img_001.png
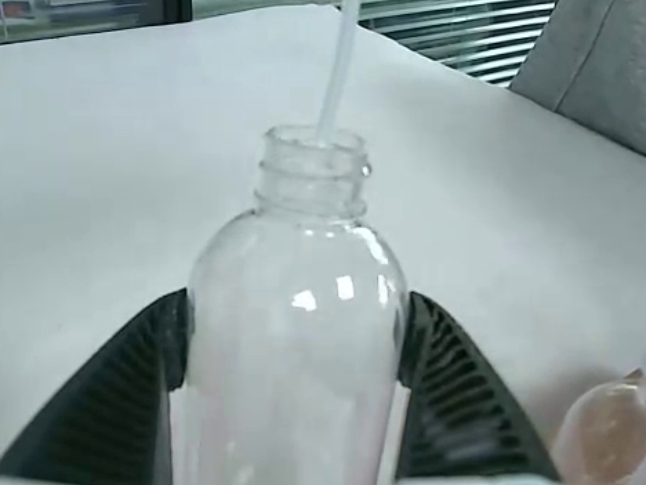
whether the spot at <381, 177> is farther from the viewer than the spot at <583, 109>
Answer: No
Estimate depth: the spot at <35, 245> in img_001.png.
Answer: 0.331 metres
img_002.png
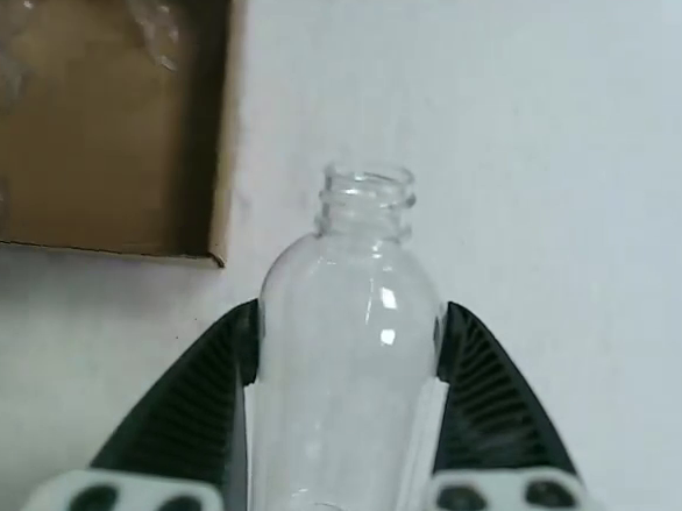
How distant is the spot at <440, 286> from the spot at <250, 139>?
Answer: 0.134 metres
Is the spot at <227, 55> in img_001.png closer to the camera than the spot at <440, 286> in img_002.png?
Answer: No
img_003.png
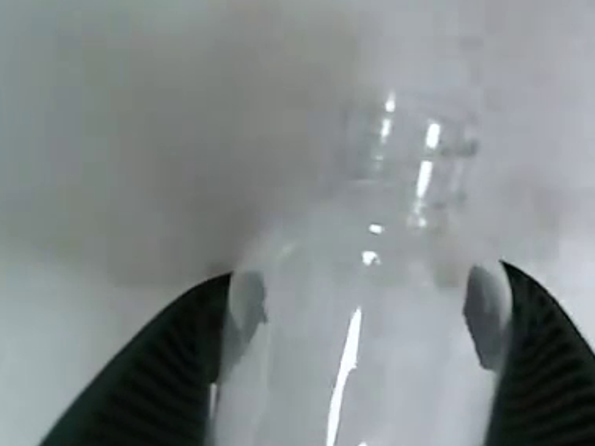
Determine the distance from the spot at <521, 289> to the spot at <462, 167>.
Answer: 0.024 metres
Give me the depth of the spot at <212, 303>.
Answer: 0.124 metres
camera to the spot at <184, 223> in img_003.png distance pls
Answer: 0.132 metres
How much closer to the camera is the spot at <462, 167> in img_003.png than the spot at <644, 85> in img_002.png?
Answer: 0.209 metres
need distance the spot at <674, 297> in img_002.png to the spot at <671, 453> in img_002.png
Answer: 0.091 metres
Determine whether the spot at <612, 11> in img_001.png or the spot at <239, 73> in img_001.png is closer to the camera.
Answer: The spot at <612, 11> in img_001.png
